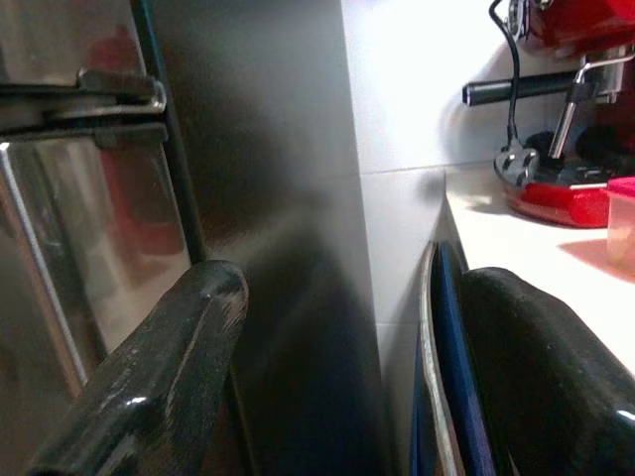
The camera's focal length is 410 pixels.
What's farther from the viewpoint: the spot at (611,69) or the spot at (392,372)?
Answer:
Of the spot at (611,69) and the spot at (392,372), the more remote from the camera is the spot at (392,372).
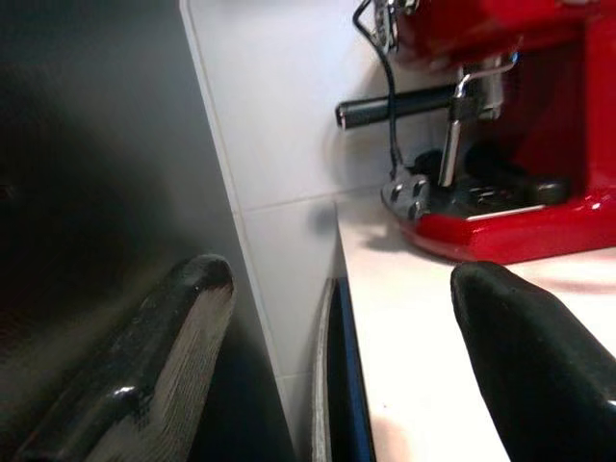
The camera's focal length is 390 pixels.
What's farther from the viewpoint: the spot at (596,221) or the spot at (416,258)?
Answer:
Of the spot at (596,221) and the spot at (416,258), the more remote from the camera is the spot at (416,258).
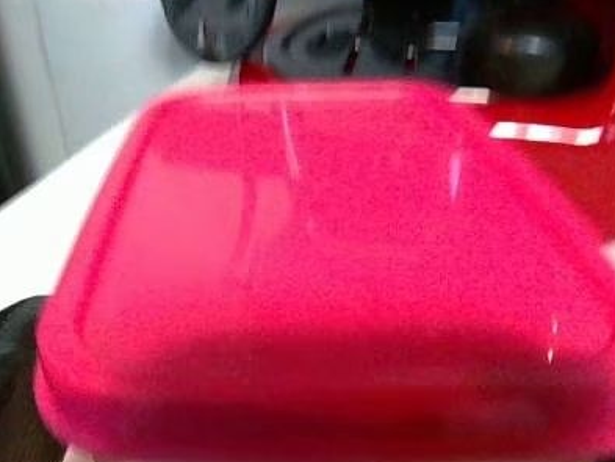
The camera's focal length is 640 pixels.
What's farther from the viewpoint: the spot at (442,256) or the spot at (69,126)?
Answer:
Of the spot at (442,256) and the spot at (69,126), the more remote from the camera is the spot at (69,126).
